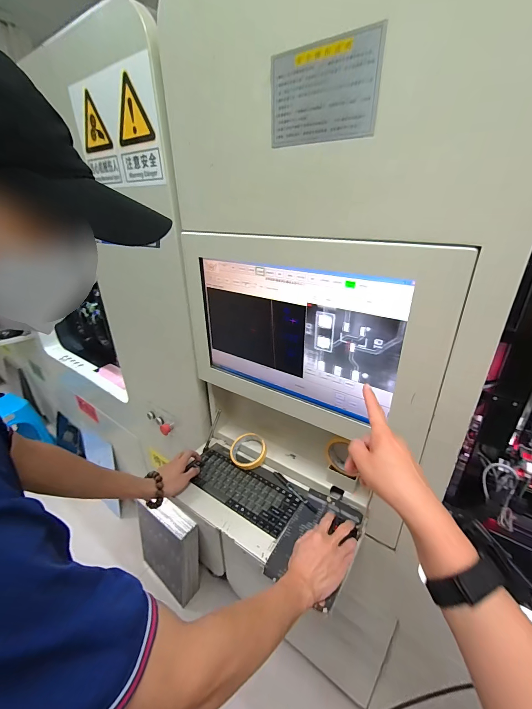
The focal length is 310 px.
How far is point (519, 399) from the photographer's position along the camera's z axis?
1.996 feet

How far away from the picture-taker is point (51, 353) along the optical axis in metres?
1.35

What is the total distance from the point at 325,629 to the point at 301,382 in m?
0.87

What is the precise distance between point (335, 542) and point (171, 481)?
355mm

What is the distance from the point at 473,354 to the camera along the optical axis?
0.39 metres

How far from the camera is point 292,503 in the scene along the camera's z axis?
66.8 centimetres

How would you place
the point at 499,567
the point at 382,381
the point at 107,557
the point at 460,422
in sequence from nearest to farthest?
the point at 499,567
the point at 460,422
the point at 382,381
the point at 107,557

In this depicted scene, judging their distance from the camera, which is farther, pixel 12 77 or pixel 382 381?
pixel 382 381

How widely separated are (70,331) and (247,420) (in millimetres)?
1180

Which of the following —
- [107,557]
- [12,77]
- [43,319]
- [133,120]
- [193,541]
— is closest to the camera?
[12,77]

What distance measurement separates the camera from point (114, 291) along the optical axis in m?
0.91

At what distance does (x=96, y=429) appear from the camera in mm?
1624

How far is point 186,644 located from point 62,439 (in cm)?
180.5

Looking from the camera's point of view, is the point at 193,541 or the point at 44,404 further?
the point at 44,404

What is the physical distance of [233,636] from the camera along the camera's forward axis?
32.5cm

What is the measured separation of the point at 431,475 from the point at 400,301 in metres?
0.28

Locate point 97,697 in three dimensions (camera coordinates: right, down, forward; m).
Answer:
(-0.123, 0.250, 0.223)

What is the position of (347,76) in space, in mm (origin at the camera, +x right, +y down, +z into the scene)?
(96, -328, 362)

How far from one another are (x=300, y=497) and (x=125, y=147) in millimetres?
828

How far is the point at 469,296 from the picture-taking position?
14.62 inches

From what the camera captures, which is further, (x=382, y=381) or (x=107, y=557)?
(x=107, y=557)

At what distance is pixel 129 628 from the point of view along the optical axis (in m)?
0.25

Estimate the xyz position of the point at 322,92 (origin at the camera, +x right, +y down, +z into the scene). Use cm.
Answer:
(7.0, -32.8, 38.4)
